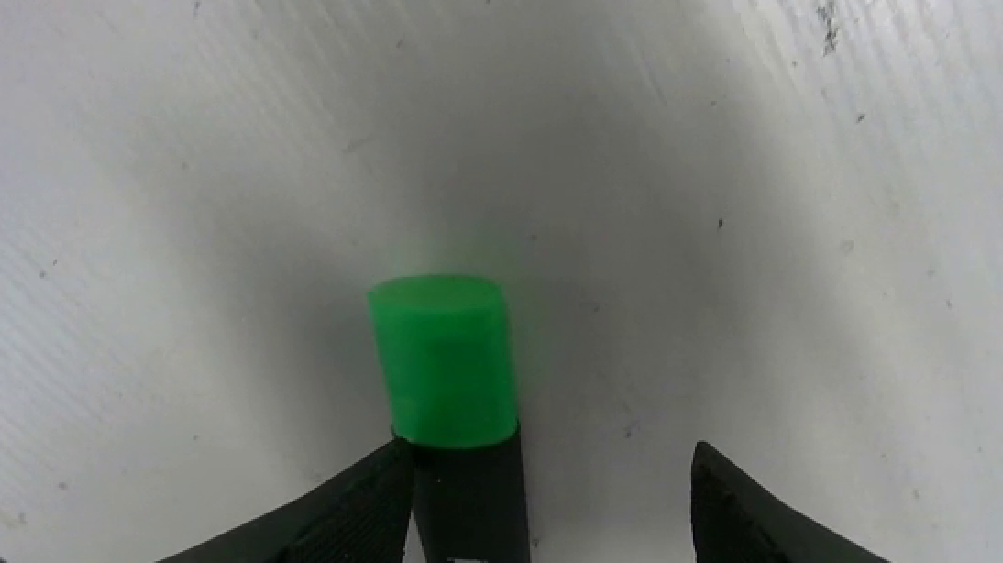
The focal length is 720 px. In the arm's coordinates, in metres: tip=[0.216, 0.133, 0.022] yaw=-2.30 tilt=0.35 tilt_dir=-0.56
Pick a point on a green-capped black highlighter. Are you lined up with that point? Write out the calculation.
Green-capped black highlighter: pixel (459, 457)
Going straight down, the gripper lands at: (556, 417)
Error right in the image ≈ -0.018 m
Error up in the image ≈ 0.000 m
Image right, in the arm's axes = (cos(yaw), sin(yaw)) = (cos(-2.30), sin(-2.30)) = (-0.666, -0.746)
Image up, in the arm's axes = (-sin(yaw), cos(yaw)) = (0.746, -0.666)
Move = error right × image right + error up × image up = -0.018 × (-0.666, -0.746) + 0.000 × (0.746, -0.666) = (0.012, 0.013) m
New position = tip + move = (0.216, 0.133) + (0.012, 0.013) = (0.228, 0.146) m
Distance to move = √(0.012² + 0.013²) = 0.018 m
Lined up (within 0.02 m)? 0.018 < 0.02, so yes
